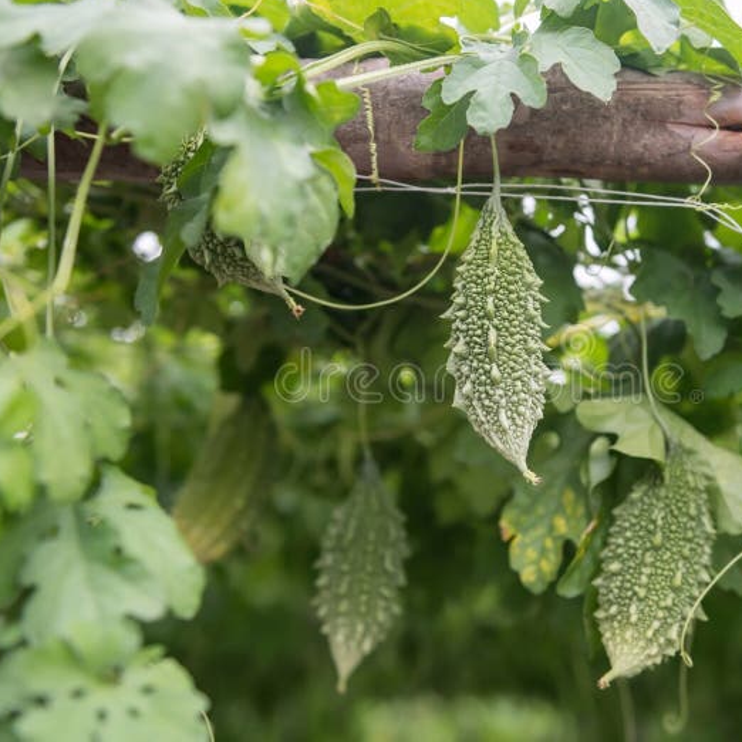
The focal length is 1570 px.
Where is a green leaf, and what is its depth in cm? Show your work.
Pixel: (108, 566)
Endpoints: (23, 613), (176, 530)
Apparent size = sqrt((176 - 23)^2 + (613 - 530)^2) = 174 px
Physical size: about 7.6 cm
Distance from the camera = focal length * physical size / apparent size = 1570 * 7.6 / 174 = 68.6 cm
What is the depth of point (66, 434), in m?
0.684
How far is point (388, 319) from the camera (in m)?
1.073
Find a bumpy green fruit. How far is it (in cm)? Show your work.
Pixel: (499, 337)
Endpoints: (491, 198), (525, 476)
Apparent size = sqrt((525 - 491)^2 + (476 - 198)^2) = 280 px
Physical size: about 14.3 cm
Distance from the camera = focal length * physical size / apparent size = 1570 * 14.3 / 280 = 80.2 cm
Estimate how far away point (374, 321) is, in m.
1.084
